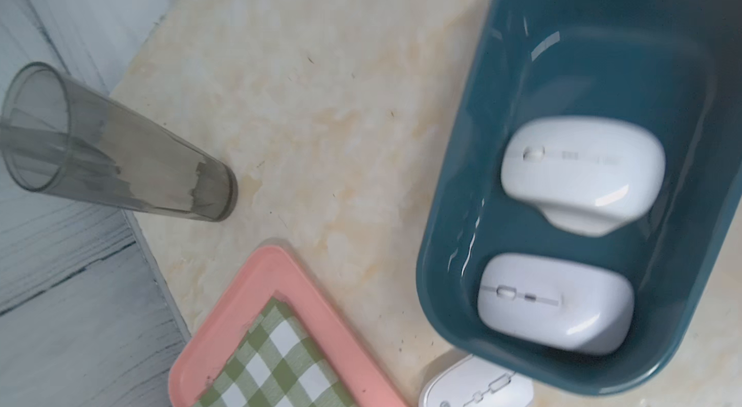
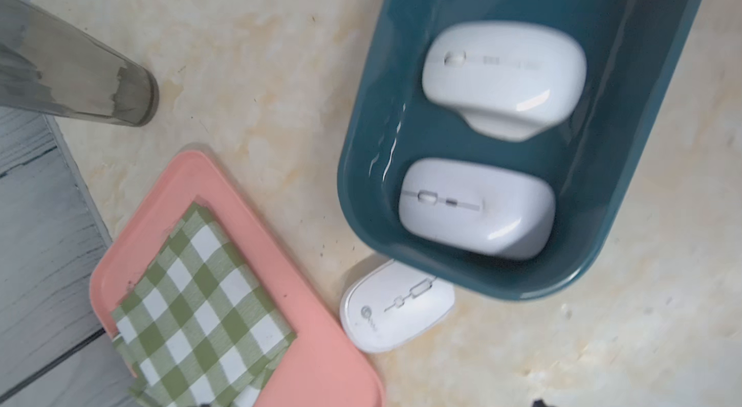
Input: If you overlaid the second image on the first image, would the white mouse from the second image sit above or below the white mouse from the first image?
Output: above
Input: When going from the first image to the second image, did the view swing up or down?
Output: down
